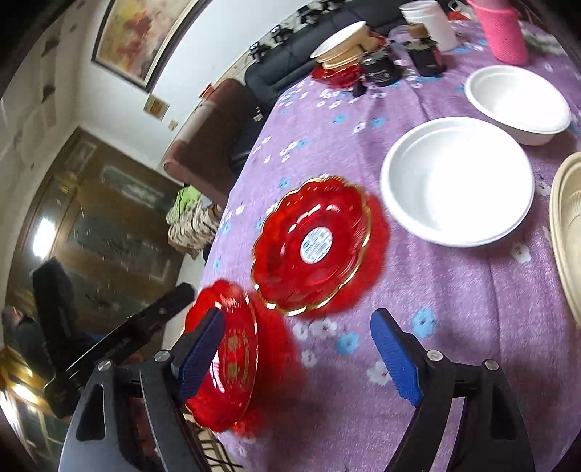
| the spot at (481, 177) observed depth (cm) | 14.2 |
| the spot at (118, 257) observed depth (cm) | 223.6 |
| the spot at (416, 348) observed depth (cm) | 7.5 |
| the spot at (298, 213) observed depth (cm) | 28.8 |
| the spot at (253, 219) observed depth (cm) | 38.1 |
| the spot at (430, 136) observed depth (cm) | 16.3 |
| depth to the spot at (127, 236) (cm) | 237.9 |
| point-to-point distance the spot at (430, 136)–the spot at (253, 219) (cm) | 30.2 |
